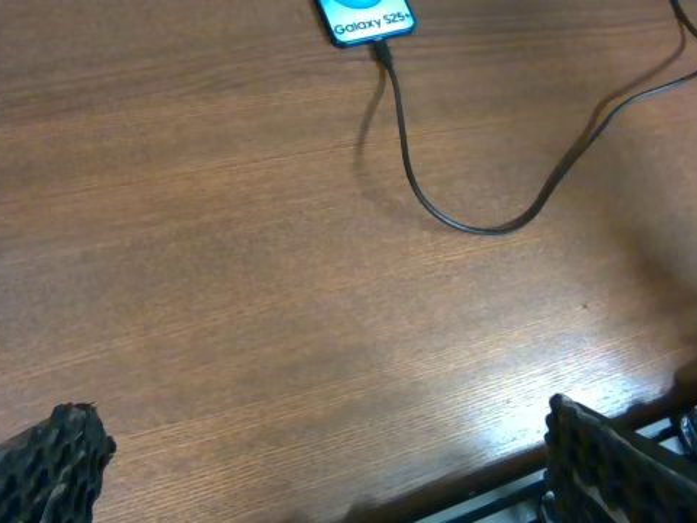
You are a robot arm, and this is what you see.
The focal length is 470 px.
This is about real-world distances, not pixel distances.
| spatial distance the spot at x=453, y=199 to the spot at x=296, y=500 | 24.1 cm |
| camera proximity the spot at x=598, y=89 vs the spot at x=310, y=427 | The spot at x=310, y=427 |
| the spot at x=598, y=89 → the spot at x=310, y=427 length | 38.8 cm |
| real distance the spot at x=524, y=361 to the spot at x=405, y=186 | 15.7 cm |
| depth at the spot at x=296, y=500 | 29.2 cm |
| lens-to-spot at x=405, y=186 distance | 36.4 cm |
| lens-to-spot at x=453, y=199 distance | 37.1 cm |
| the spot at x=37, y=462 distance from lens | 7.3 cm |
